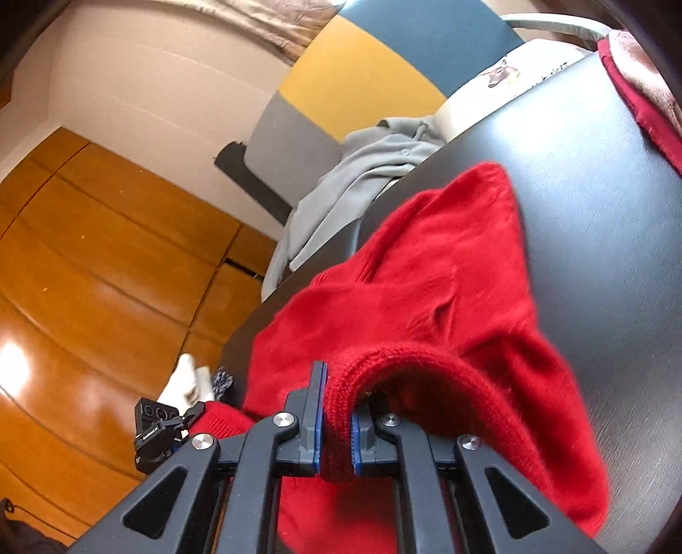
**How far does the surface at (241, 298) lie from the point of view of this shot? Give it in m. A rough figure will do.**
1.33

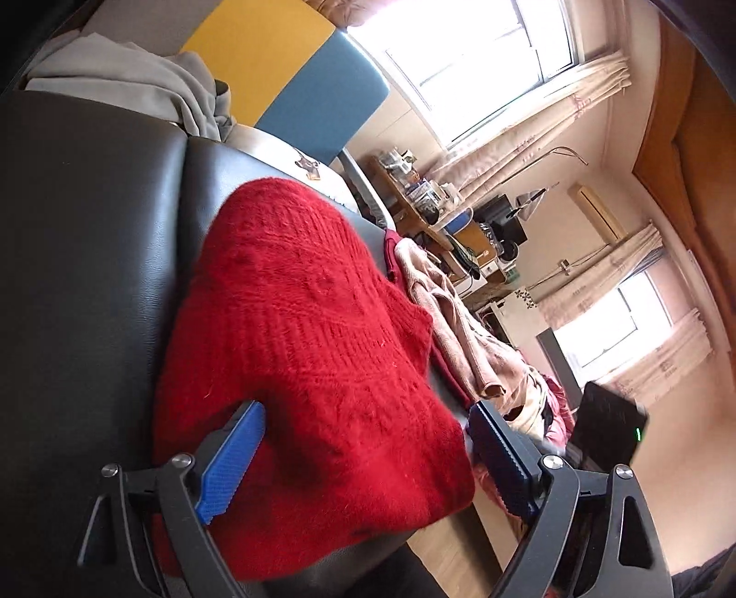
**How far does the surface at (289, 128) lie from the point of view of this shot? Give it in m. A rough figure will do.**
0.78

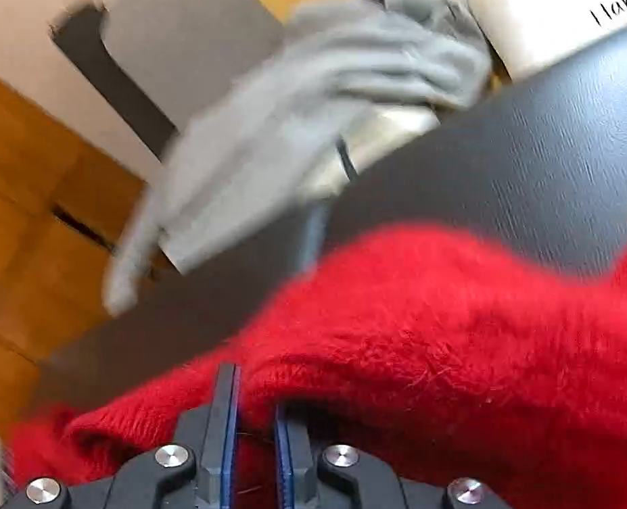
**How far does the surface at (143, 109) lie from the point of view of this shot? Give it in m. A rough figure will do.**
0.95

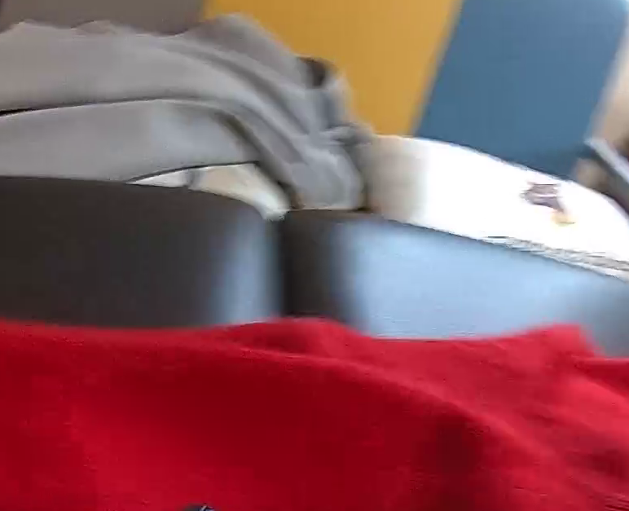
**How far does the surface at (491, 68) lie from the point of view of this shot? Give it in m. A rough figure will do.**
0.79

